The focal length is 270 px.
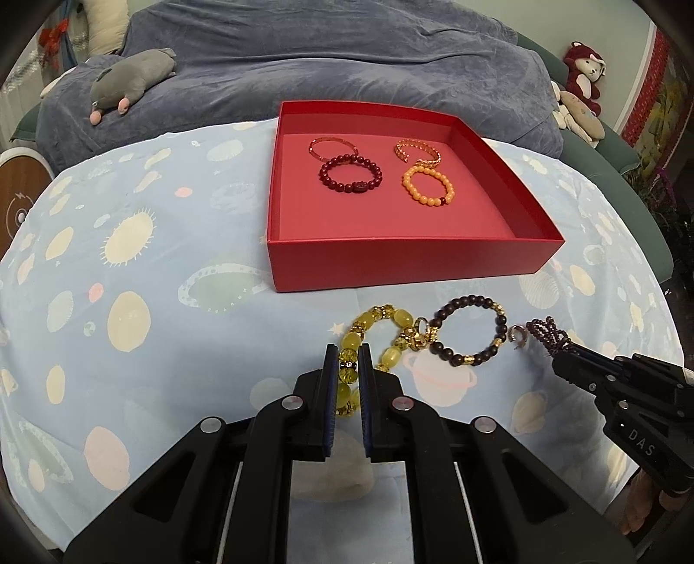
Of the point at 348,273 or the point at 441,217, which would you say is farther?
the point at 441,217

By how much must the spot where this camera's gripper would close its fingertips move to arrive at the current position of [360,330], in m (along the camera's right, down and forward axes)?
(0.008, -0.005, 0.034)

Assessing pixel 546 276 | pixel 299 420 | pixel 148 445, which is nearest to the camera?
pixel 299 420

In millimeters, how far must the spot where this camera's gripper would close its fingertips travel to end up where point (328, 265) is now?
52

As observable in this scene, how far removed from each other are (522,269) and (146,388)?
305 millimetres

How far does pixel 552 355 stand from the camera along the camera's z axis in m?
0.144

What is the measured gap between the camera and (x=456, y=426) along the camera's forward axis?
70 millimetres

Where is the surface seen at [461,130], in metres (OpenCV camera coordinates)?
(0.155, -0.207, 0.298)

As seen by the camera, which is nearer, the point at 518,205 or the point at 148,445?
the point at 148,445

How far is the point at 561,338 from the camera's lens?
5.90 inches

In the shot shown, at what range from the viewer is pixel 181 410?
123 millimetres

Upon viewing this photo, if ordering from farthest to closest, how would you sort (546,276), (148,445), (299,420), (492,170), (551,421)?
(492,170) > (546,276) > (551,421) > (148,445) > (299,420)

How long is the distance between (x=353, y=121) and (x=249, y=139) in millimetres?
135

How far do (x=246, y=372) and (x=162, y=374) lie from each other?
58mm

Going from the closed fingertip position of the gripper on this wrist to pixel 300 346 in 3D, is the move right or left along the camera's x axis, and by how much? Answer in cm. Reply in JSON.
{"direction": "left", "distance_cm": 2.8}

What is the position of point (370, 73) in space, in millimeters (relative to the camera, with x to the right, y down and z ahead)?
(75, -696, 690)

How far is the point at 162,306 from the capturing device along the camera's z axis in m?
0.156

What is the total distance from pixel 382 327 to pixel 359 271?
39 mm

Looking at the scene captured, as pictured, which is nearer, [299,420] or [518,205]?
[299,420]

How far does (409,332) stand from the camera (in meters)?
0.167

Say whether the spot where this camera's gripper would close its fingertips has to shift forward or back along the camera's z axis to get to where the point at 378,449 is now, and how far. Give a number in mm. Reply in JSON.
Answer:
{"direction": "back", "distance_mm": 67}

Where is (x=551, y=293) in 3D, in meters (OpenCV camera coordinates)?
(0.196, 0.011, 0.202)

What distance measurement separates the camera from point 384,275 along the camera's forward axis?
0.175m

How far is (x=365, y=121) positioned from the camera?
0.300m

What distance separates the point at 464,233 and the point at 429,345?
122mm

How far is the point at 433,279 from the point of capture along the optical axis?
19.0 cm

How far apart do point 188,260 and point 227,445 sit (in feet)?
0.523
